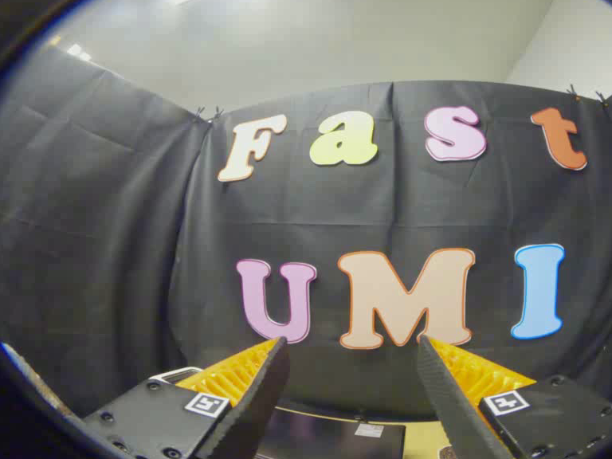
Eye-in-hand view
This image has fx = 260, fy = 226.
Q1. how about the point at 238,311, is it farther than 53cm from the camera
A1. yes

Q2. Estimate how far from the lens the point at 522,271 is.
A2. The point at 522,271 has a depth from the camera of 50.0cm.

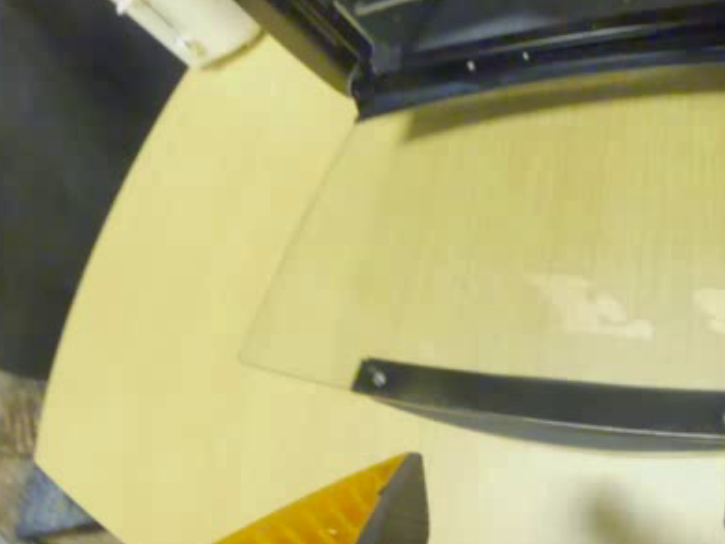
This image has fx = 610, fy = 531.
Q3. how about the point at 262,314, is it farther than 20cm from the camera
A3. yes

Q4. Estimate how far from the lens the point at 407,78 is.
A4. The point at 407,78 has a depth from the camera of 28.1cm.

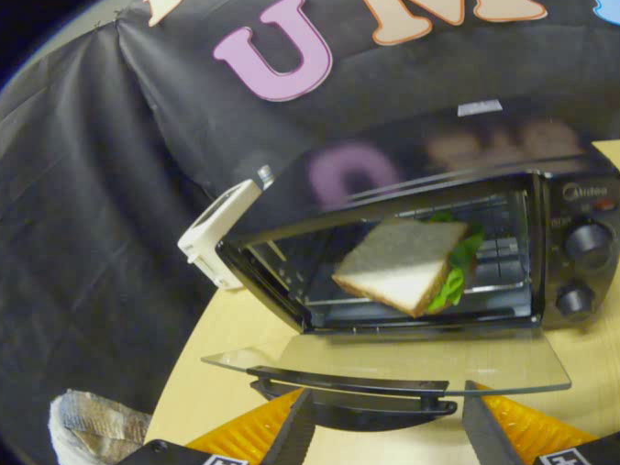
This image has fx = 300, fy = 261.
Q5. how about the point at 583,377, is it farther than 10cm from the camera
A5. yes

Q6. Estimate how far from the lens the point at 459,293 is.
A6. The point at 459,293 has a depth from the camera of 20.1cm.

